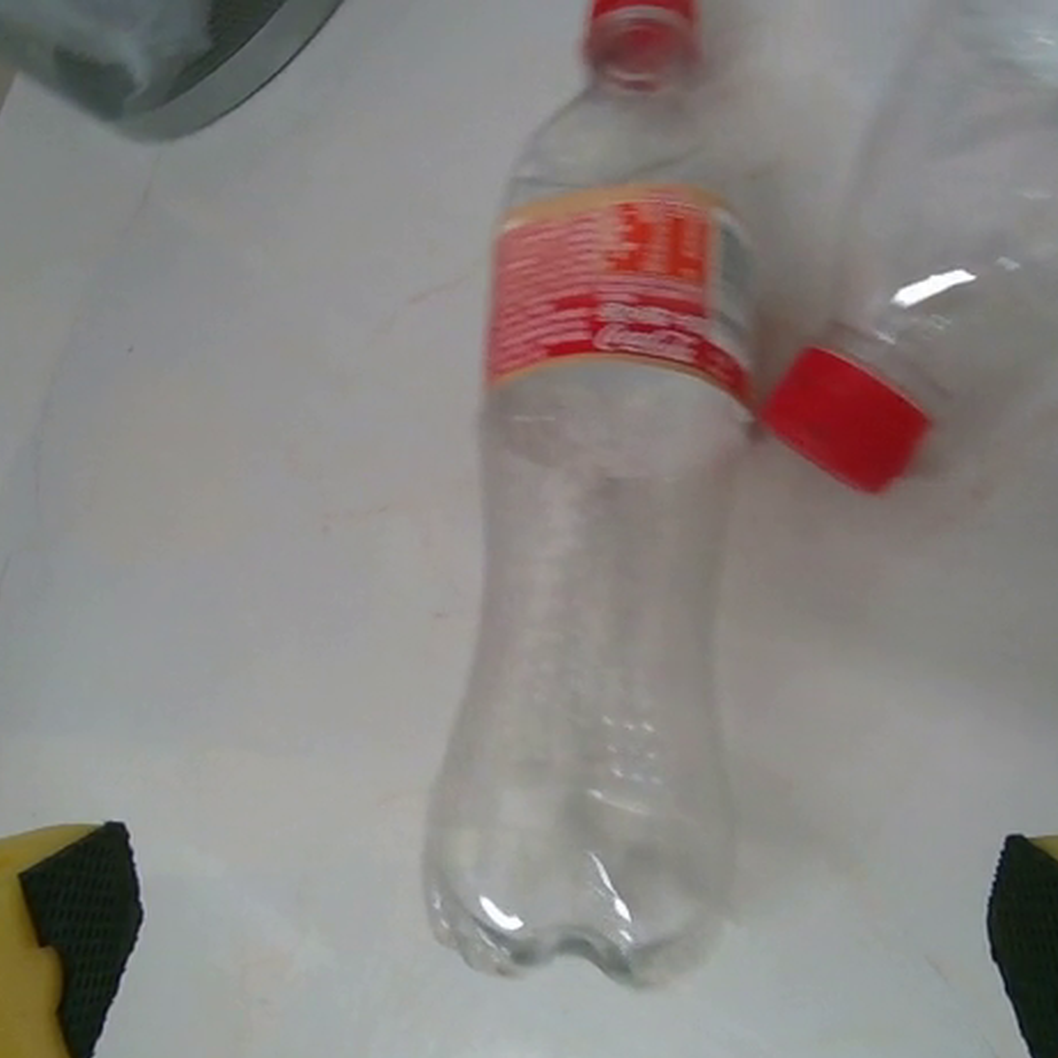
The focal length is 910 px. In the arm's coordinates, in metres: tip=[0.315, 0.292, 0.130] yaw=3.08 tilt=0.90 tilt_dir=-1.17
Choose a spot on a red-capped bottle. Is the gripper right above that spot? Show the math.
Red-capped bottle: pixel (604, 574)
Where the gripper would land: (826, 856)
Gap right in the image ≈ -0.030 m
Gap up in the image ≈ 0.055 m
Image right, in the arm's axes = (cos(yaw), sin(yaw)) = (cos(3.08), sin(3.08)) = (-0.998, 0.062)
Image up, in the arm's axes = (-sin(yaw), cos(yaw)) = (-0.062, -0.998)
Move = gap right × image right + gap up × image up = -0.030 × (-0.998, 0.062) + 0.055 × (-0.062, -0.998) = (0.027, -0.057) m
New position = tip + move = (0.315, 0.292) + (0.027, -0.057) = (0.342, 0.235) m
Length of the move = √(0.027² + (-0.057)²) = 0.063 m
Lined up (within 0.02 m)? 0.063 ≥ 0.02, so no
